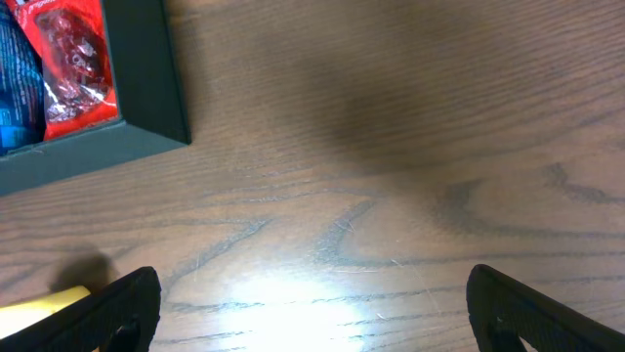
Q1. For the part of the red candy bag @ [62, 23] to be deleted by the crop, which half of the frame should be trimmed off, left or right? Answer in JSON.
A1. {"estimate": "left"}

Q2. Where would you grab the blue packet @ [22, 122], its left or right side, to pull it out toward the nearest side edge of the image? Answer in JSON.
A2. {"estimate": "left"}

